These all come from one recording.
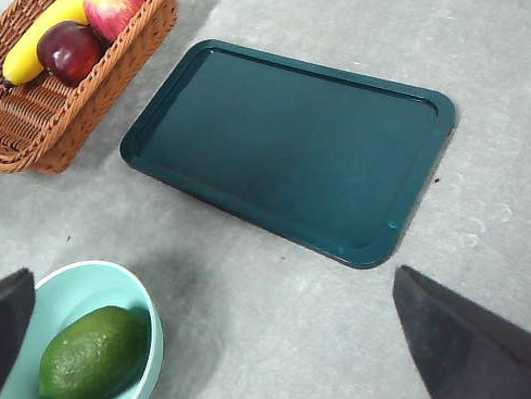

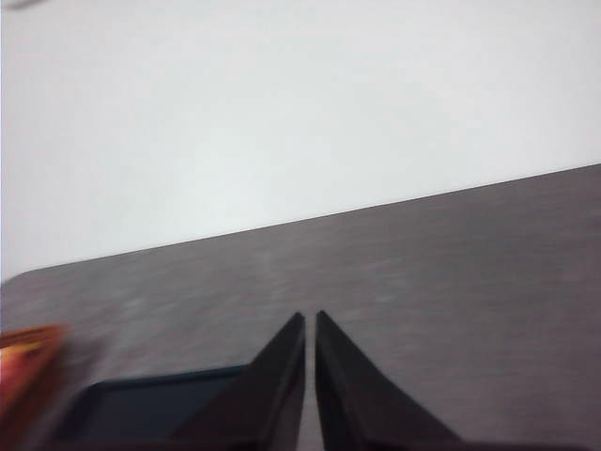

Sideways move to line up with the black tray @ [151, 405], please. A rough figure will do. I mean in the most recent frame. left by 0.17 meters
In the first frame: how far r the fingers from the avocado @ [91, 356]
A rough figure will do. 0.25 meters
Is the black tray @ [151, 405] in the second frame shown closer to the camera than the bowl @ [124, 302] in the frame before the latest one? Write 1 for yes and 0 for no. 0
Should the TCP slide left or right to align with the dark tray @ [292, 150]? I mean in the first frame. right
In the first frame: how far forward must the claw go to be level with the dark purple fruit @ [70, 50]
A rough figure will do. 0.39 meters
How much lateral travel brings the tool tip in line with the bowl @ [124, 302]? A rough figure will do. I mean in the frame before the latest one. left by 0.07 meters
